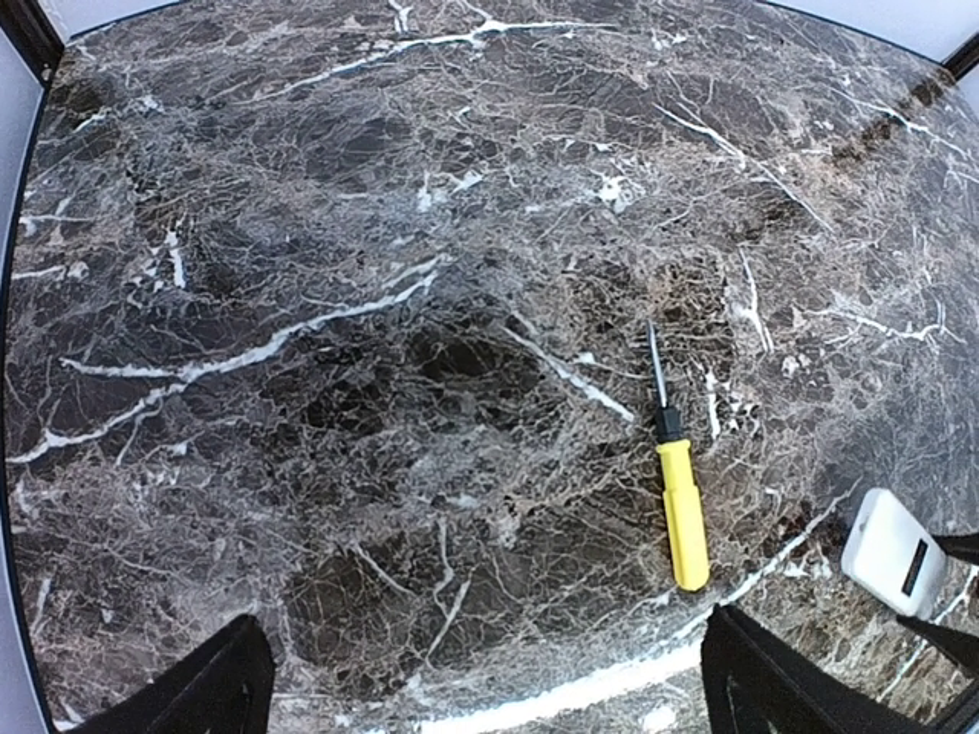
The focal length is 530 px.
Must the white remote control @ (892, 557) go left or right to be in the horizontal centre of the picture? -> left
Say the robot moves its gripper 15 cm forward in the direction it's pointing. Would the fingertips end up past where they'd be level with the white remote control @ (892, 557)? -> yes
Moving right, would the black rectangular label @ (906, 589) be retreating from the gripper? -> yes
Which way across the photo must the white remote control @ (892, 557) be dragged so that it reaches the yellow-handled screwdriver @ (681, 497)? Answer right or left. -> left
